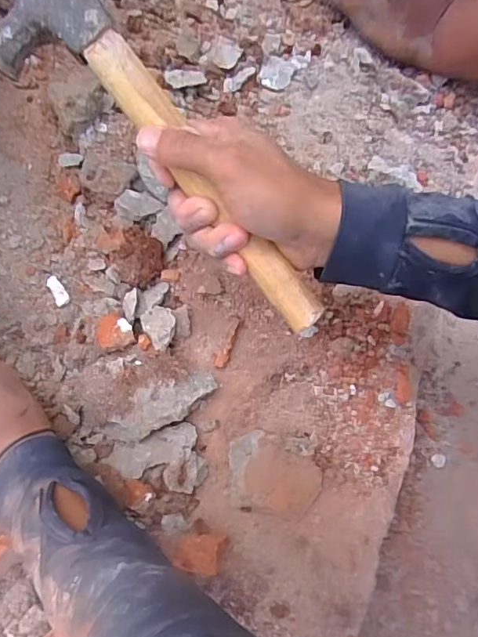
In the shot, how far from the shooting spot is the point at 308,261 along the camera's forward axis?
0.322 m

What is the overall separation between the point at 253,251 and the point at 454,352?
0.986 feet

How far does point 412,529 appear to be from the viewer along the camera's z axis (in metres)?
0.451

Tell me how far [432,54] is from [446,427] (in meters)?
0.342

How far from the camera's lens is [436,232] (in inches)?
11.97

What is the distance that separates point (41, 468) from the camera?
0.936 feet

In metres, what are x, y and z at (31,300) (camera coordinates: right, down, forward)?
(-0.174, -0.008, 0.431)

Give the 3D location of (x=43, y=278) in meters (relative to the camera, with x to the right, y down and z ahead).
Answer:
(-0.164, -0.026, 0.434)

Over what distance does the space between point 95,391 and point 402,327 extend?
0.878ft

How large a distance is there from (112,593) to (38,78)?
44.7cm

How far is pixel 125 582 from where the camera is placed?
0.229m

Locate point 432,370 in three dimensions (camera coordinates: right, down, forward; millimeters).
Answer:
(193, 61, 507)

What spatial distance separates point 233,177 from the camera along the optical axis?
28.9 centimetres

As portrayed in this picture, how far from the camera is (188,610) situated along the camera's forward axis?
8.63 inches

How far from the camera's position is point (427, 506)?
463 mm

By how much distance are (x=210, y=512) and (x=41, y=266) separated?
0.248 metres

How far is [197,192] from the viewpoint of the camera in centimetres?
32.0
